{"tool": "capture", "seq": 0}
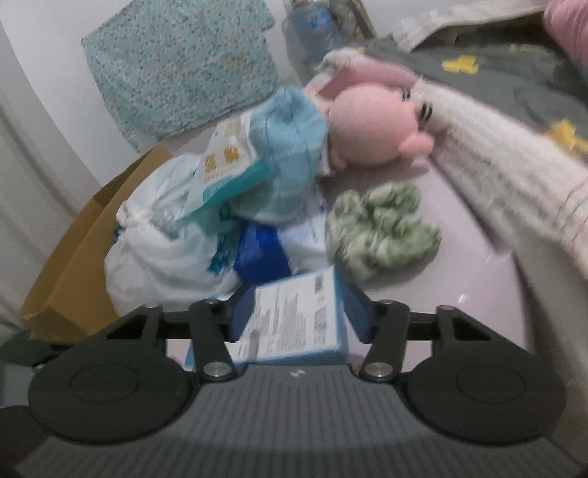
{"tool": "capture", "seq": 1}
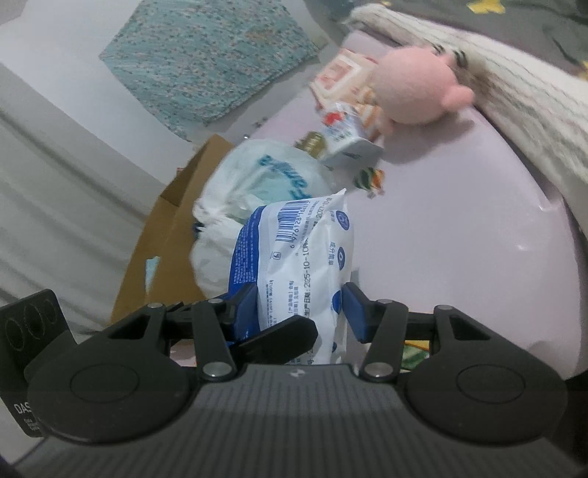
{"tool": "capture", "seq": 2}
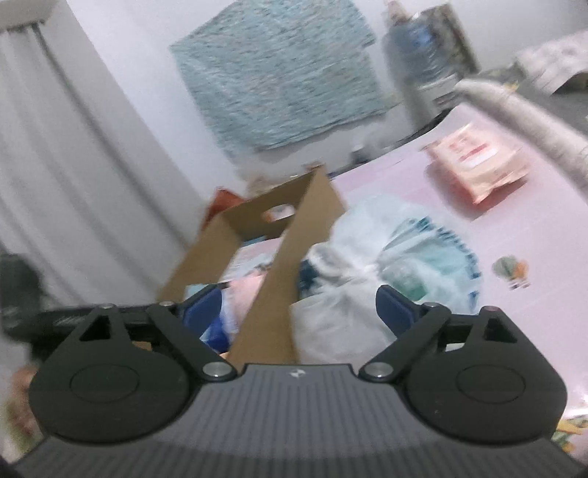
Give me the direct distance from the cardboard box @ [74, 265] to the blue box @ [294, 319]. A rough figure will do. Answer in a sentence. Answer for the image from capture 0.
Between the cardboard box @ [74, 265] and the blue box @ [294, 319], the distance is 28 cm.
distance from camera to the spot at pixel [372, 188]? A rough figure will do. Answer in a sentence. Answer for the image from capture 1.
Along the camera's viewing axis, the spot at pixel [372, 188] is 30 cm out.
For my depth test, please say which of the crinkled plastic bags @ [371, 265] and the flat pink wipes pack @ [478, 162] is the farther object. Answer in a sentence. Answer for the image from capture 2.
Of the crinkled plastic bags @ [371, 265] and the flat pink wipes pack @ [478, 162], the one sitting further away is the flat pink wipes pack.
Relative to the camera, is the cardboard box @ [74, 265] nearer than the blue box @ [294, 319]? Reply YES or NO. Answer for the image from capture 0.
NO.
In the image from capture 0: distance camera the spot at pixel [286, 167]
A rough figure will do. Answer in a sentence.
The camera is separated from the spot at pixel [286, 167] by 21 cm.
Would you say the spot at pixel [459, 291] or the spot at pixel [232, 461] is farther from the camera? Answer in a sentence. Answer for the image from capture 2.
Between the spot at pixel [459, 291] and the spot at pixel [232, 461], the more distant from the lens is the spot at pixel [459, 291].
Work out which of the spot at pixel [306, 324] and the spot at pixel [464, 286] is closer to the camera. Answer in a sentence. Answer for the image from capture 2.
Between the spot at pixel [306, 324] and the spot at pixel [464, 286], the one more in the foreground is the spot at pixel [464, 286].
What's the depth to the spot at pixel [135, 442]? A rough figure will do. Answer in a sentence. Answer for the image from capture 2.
As far as I can tell, the spot at pixel [135, 442] is 3 cm from the camera.
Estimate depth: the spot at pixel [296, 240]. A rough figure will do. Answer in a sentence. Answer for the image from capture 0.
The spot at pixel [296, 240] appears at a camera distance of 21 cm.
